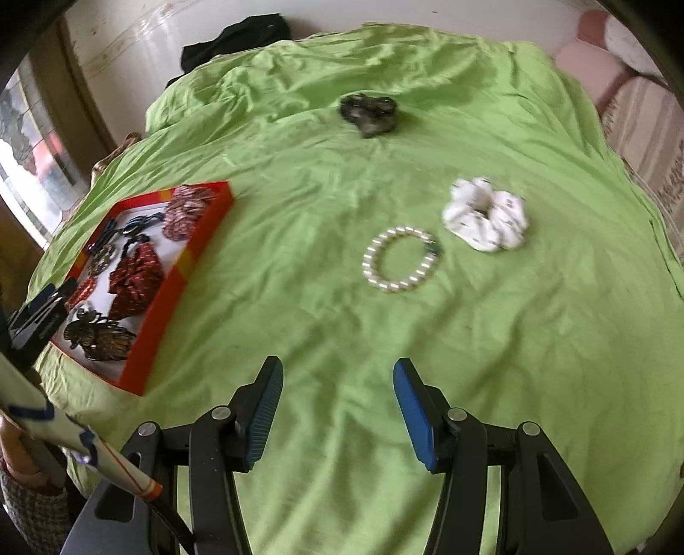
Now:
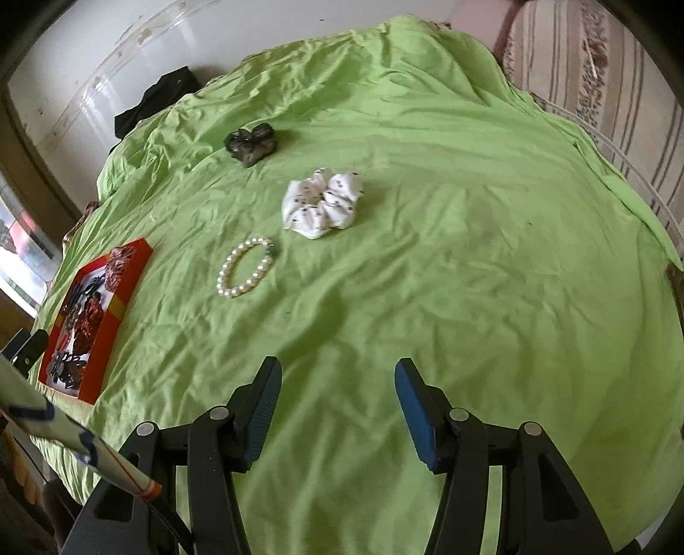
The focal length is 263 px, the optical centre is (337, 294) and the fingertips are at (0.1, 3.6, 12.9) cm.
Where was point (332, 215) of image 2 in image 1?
[507, 235]
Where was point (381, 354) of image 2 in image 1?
[554, 384]
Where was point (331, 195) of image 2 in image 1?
[504, 212]
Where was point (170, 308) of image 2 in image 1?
[287, 284]
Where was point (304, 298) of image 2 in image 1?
[483, 314]
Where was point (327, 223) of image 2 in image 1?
[500, 240]
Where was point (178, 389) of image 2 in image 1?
[320, 403]
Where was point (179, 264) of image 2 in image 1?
[295, 228]
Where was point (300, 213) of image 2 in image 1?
[473, 220]
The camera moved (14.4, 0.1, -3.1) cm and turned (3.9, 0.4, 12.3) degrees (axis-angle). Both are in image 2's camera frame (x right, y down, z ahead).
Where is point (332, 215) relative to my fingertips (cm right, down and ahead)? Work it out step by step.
Match in image 1: (507, 235)
Lens distortion: too large to triangulate
Estimated depth ≈ 23.7 cm
Right of the camera ≈ -0.4 cm
Down from the camera ≈ -7.3 cm
From the fingertips = (right, down, depth) - fingertips = (-0.4, -7.3, 23.7) - (0.1, 3.6, 12.9) = (-0.5, -10.9, 10.8) cm
Between the fingers? no
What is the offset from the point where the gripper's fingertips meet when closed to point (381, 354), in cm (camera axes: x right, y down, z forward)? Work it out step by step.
Match in image 1: (554, 384)
Lens distortion: too large to triangulate
Estimated depth ≈ 17.0 cm
Right of the camera ≈ 3.0 cm
Down from the camera ≈ 4.0 cm
From the fingertips = (right, down, depth) - fingertips = (3.0, 4.0, 17.0) - (0.1, 3.6, 12.9) = (2.9, 0.4, 4.1) cm
Between the fingers? no
